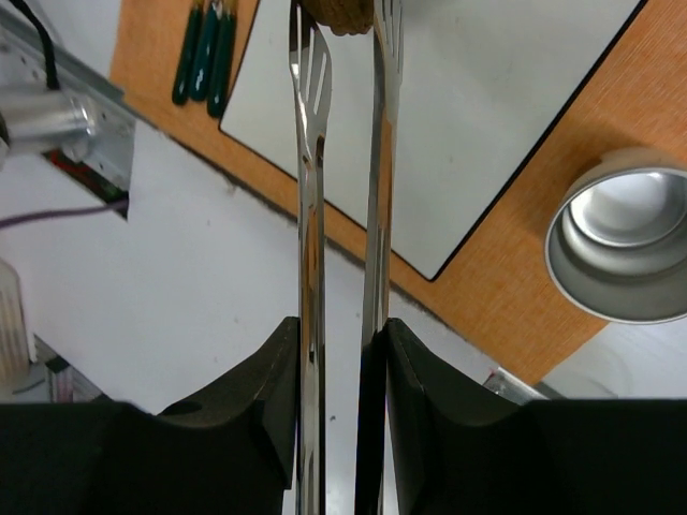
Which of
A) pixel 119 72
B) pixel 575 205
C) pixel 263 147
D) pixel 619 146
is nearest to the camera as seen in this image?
pixel 619 146

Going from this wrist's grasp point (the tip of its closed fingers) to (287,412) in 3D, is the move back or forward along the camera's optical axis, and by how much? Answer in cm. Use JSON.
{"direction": "back", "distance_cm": 8.0}

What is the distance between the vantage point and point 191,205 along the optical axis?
0.426 m

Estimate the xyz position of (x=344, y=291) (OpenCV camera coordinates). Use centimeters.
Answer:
(-0.7, 2.6, 38.4)

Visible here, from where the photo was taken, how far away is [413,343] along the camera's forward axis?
0.356 ft

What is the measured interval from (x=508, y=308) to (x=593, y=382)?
9.2 centimetres

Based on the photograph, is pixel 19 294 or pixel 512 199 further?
pixel 19 294

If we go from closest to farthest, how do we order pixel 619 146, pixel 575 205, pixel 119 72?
pixel 619 146
pixel 575 205
pixel 119 72

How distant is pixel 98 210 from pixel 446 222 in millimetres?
419

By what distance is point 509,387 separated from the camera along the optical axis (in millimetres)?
347

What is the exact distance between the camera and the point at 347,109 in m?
0.301

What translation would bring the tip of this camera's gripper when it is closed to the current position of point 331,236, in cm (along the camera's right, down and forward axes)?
(-1.4, -4.3, 20.4)

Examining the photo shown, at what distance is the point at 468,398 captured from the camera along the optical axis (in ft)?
0.256

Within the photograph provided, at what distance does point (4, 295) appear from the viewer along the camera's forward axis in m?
0.663

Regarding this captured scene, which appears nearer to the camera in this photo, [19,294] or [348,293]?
[348,293]

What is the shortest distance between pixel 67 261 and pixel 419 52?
1.824ft

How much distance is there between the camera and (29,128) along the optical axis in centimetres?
40.3

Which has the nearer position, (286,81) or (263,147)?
(286,81)

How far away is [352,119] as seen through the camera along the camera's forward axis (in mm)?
302

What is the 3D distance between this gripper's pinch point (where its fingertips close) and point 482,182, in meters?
0.174

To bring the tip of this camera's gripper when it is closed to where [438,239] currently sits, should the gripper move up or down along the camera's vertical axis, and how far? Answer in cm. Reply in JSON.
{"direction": "up", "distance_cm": 3.8}

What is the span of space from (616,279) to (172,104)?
14.62 inches

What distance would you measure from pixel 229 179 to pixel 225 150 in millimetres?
31

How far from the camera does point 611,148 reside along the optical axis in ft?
0.809

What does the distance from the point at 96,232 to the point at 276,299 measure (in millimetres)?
271

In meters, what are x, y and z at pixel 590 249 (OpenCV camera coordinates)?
(0.150, -0.008, 0.263)

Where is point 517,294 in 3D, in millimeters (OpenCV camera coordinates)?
(120, 23, 304)
